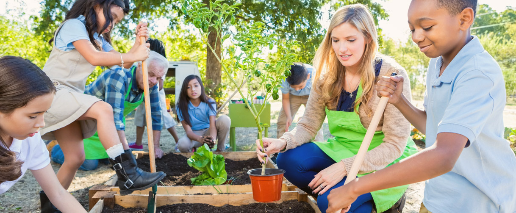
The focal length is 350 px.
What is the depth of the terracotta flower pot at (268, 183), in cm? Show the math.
Edge pixels: (247, 172), (284, 172)
Physical size ≈ 17.9 cm
Apparent size = 284 − 247 = 37 px
Depth = focal length × physical size ÷ apparent size = 350 × 17.9 ÷ 37 = 169.3 cm
